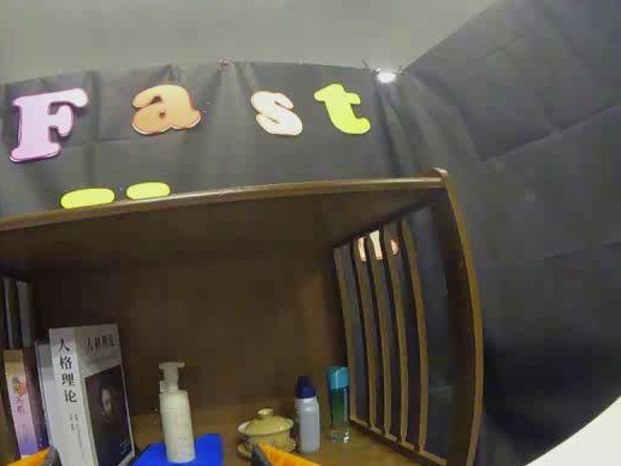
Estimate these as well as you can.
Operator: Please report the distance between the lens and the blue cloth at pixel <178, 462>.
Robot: Approx. 17.4 inches.
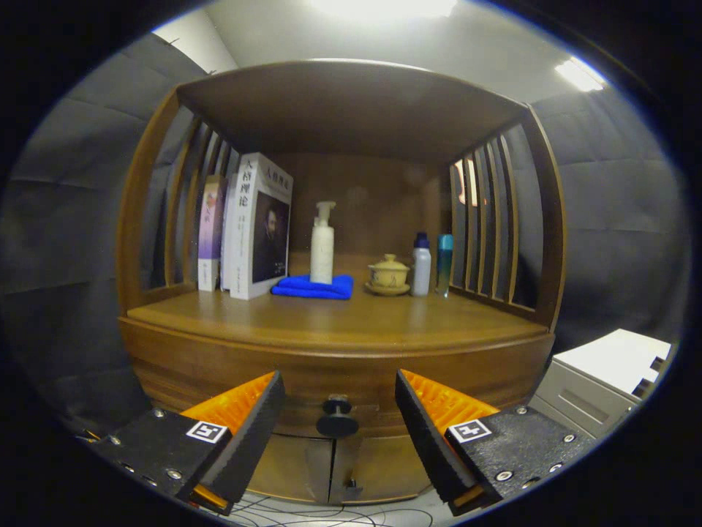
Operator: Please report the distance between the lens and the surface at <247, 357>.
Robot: Approx. 7.3 inches.
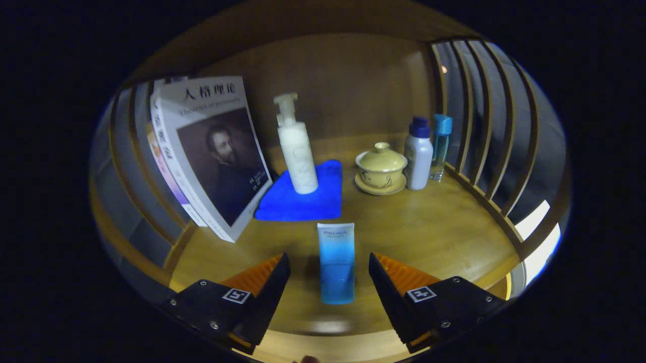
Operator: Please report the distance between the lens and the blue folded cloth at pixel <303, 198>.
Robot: Approx. 9.8 inches.
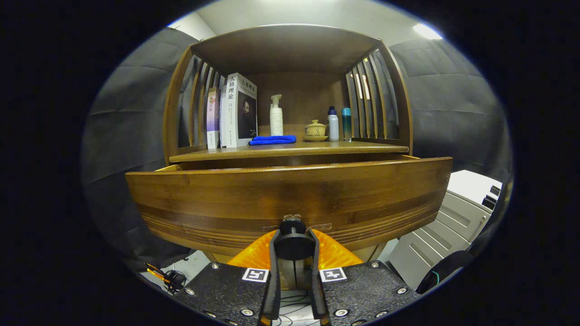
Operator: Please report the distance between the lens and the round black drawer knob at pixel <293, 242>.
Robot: Approx. 4.2 inches.
